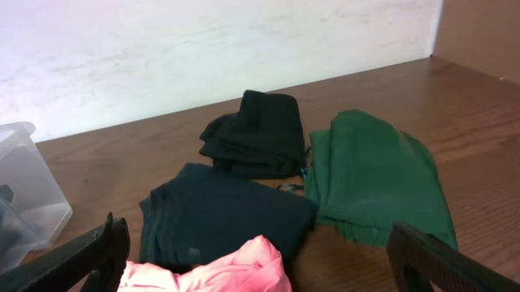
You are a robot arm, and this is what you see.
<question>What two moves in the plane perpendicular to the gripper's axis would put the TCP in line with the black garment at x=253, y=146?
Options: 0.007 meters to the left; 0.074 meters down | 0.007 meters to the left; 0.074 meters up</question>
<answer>0.007 meters to the left; 0.074 meters down</answer>
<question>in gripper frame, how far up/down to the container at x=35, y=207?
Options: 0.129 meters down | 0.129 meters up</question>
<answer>0.129 meters down</answer>
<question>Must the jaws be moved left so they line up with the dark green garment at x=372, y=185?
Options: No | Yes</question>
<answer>No</answer>
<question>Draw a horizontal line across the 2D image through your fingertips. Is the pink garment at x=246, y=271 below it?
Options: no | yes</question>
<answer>yes</answer>
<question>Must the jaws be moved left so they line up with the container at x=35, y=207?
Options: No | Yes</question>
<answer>Yes</answer>
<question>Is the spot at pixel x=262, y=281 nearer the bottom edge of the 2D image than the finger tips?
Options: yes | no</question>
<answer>yes</answer>
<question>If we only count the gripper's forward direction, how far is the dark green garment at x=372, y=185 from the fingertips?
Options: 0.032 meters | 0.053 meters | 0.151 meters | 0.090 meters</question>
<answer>0.151 meters</answer>
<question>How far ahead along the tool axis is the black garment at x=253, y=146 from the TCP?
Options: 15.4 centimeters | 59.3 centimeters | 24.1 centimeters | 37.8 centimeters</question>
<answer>24.1 centimeters</answer>
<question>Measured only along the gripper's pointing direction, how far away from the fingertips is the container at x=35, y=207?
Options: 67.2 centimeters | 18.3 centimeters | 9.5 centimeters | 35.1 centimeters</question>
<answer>18.3 centimeters</answer>
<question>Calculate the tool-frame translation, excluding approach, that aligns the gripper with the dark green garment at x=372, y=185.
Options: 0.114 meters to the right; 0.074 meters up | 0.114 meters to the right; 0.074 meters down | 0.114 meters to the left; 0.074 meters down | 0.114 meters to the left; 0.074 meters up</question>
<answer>0.114 meters to the right; 0.074 meters down</answer>
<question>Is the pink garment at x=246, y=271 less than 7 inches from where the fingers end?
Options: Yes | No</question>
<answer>Yes</answer>
